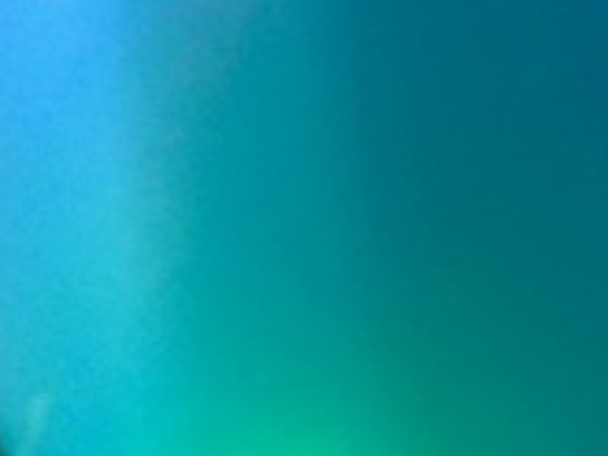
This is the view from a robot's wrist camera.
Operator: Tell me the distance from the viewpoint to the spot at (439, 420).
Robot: 5.5 cm
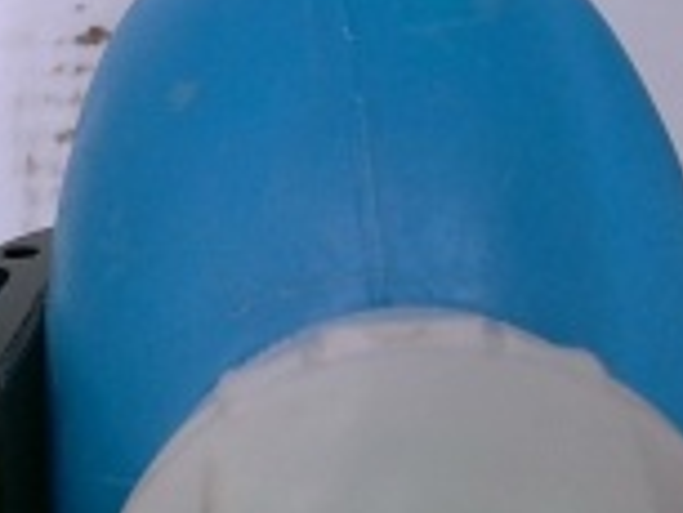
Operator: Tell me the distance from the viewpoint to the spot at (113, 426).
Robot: 8.0 cm
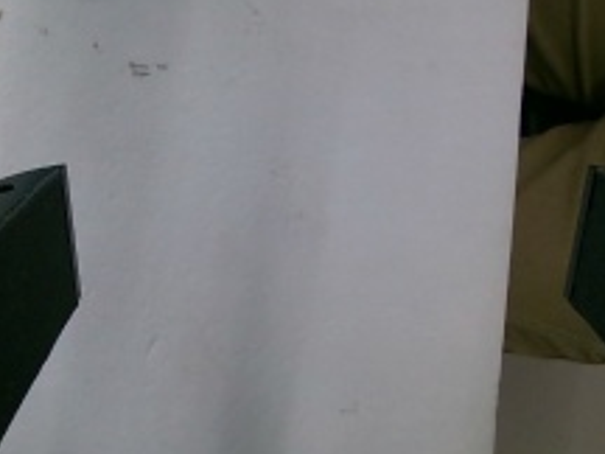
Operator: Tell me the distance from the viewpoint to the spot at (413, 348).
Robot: 25.8 cm
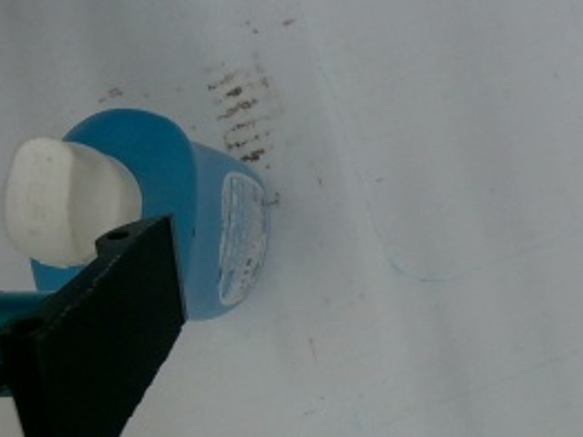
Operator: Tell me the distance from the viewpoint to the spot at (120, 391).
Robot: 7.9 cm
